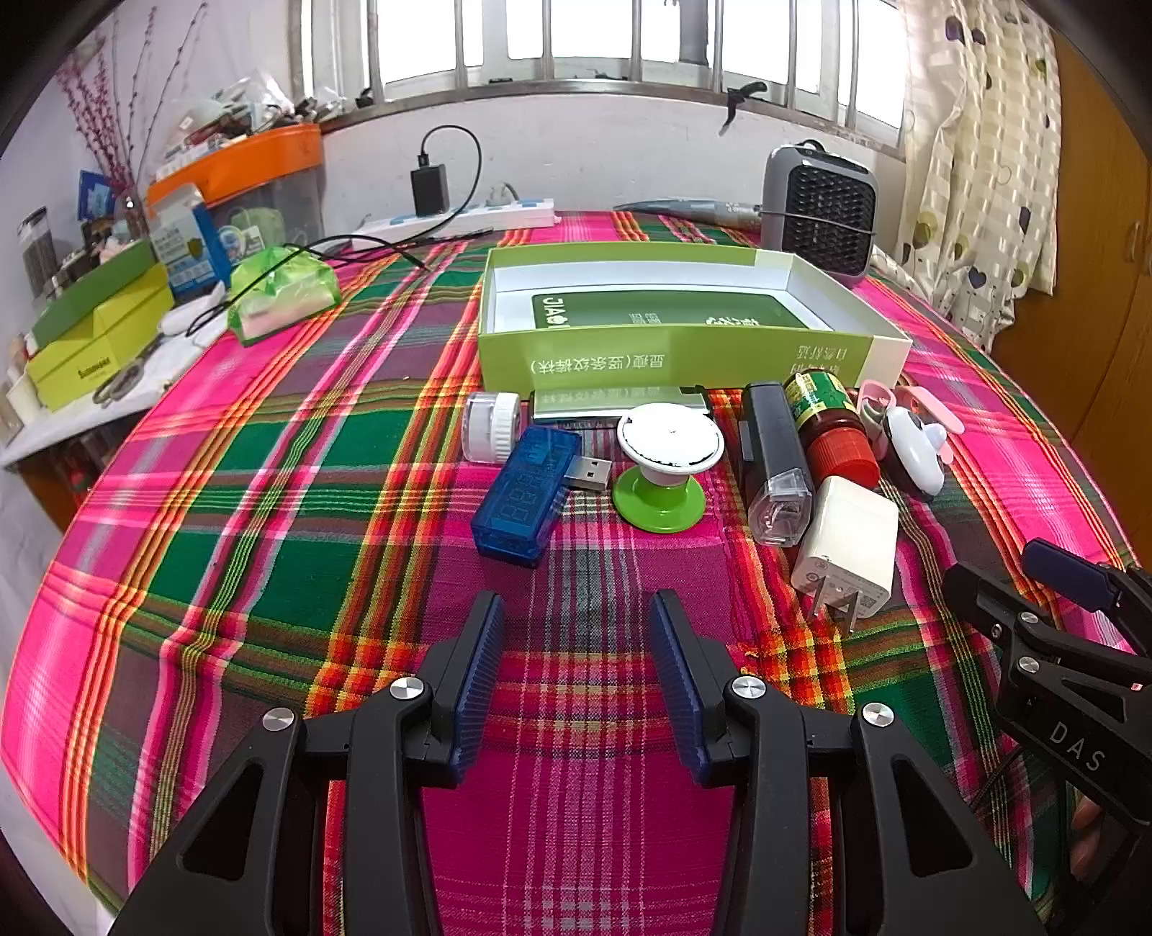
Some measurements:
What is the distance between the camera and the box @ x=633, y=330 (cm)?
17.8 centimeters
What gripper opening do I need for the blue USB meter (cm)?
2.3 centimeters
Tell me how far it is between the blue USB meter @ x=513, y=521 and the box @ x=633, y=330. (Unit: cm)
9.9 centimeters
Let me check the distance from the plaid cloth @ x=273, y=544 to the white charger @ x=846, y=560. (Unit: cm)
20.1 centimeters
